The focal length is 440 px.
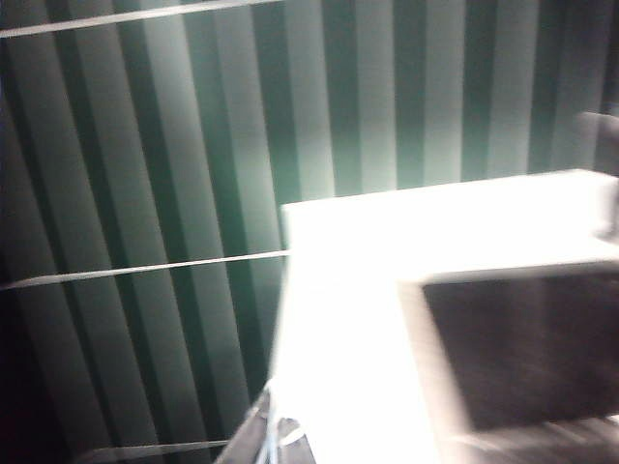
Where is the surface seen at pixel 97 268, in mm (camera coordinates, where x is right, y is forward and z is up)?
(-292, 585, -47)

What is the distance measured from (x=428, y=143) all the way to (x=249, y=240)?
256 millimetres

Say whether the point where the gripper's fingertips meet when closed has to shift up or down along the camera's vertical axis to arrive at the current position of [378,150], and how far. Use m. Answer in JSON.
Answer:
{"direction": "up", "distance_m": 0.139}

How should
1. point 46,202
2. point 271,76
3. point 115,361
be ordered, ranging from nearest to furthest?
point 271,76
point 46,202
point 115,361

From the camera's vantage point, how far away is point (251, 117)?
52.0 cm

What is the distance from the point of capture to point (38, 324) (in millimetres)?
613

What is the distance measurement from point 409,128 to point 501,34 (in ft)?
0.451

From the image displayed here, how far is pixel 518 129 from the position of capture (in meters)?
0.523

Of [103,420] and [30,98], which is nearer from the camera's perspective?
[30,98]

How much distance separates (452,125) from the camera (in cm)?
52.2

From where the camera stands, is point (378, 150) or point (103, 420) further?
point (103, 420)

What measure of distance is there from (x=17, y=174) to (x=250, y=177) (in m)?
0.285

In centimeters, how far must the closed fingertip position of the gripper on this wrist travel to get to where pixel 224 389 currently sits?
60.3

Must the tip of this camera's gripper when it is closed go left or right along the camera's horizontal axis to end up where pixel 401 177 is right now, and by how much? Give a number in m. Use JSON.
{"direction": "right", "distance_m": 0.114}

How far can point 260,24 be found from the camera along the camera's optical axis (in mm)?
487

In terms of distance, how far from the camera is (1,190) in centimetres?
54.8

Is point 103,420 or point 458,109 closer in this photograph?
point 458,109

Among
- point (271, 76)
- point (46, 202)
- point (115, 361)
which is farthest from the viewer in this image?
point (115, 361)

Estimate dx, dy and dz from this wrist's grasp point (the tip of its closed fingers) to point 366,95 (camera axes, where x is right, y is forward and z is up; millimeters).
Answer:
(65, 416, 198)

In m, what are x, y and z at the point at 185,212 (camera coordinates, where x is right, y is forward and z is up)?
(-0.169, 0.559, 0.027)

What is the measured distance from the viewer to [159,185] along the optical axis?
547 millimetres

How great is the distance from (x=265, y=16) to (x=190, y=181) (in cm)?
21.0

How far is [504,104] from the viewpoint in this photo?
0.513 metres

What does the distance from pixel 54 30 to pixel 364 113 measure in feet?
1.176

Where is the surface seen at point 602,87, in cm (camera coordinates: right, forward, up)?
(32.7, 50.7, 16.8)

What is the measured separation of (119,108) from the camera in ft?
1.695

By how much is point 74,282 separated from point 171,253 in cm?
14.0
